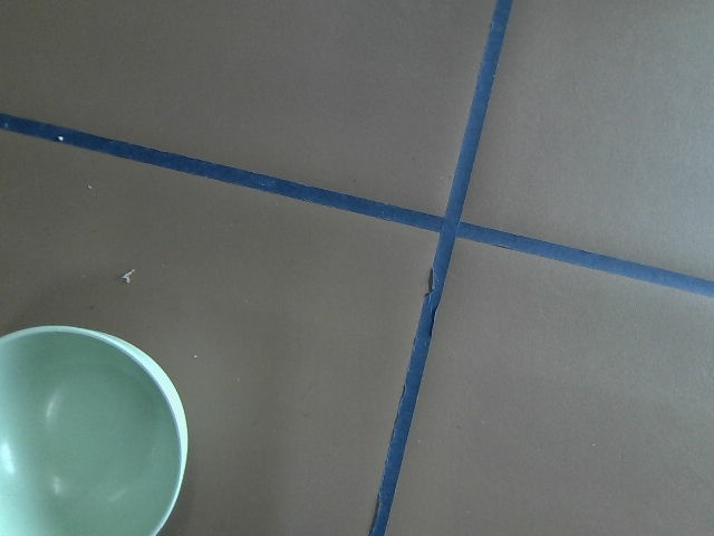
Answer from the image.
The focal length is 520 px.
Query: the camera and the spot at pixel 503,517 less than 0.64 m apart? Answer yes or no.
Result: Yes
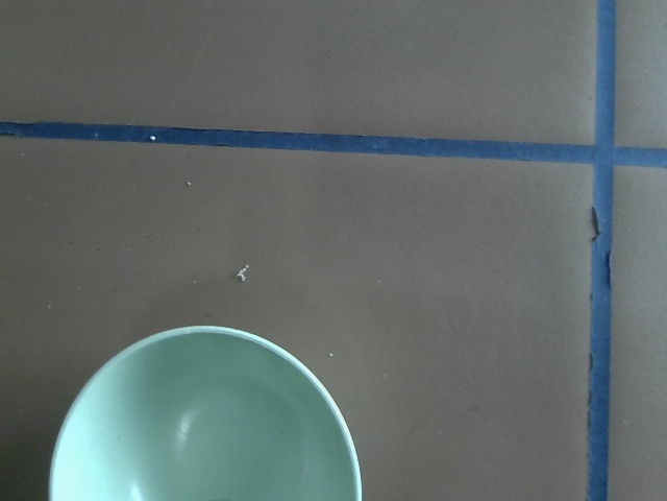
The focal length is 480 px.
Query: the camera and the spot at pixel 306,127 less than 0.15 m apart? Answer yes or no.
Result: No
